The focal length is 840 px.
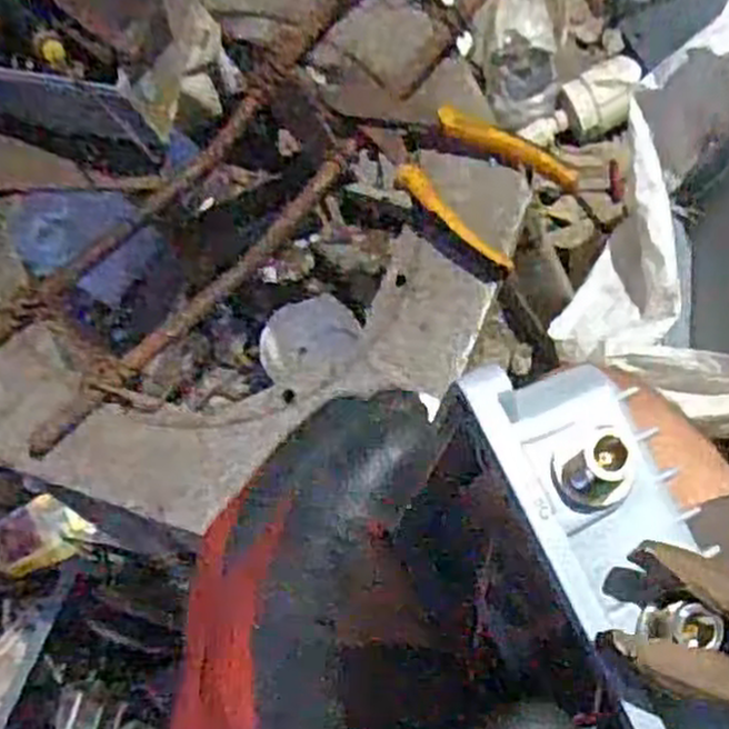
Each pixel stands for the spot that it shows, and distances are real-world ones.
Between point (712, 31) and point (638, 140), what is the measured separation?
0.088 metres

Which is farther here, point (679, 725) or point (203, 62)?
point (203, 62)

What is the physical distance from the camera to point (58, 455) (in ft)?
1.981

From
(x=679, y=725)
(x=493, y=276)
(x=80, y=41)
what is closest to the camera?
(x=679, y=725)

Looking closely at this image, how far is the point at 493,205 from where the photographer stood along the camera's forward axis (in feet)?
1.952

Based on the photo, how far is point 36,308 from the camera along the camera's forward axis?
0.632 meters

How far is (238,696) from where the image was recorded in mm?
177

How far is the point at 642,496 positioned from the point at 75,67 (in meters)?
0.525

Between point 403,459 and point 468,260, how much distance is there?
39.1 centimetres

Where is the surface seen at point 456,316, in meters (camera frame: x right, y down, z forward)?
(0.062, -0.028, 0.560)

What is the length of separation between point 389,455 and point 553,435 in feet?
0.163

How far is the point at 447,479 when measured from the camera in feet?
0.643

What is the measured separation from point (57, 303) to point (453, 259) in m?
0.261

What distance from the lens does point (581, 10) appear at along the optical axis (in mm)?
1050

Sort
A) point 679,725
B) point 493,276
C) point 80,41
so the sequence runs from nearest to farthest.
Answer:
point 679,725, point 493,276, point 80,41

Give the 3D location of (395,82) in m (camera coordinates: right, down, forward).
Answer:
(0.029, -0.176, 0.621)

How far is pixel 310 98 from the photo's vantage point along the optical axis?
633 mm

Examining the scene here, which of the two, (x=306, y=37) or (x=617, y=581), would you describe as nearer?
(x=617, y=581)

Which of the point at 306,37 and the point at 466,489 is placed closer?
the point at 466,489

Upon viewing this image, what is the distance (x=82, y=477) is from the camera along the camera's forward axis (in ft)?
1.971

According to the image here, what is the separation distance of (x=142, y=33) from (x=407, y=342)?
24.7 centimetres

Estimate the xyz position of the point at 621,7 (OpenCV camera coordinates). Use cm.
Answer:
(29.3, -38.2, 100.2)

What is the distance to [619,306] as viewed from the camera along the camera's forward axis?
708mm
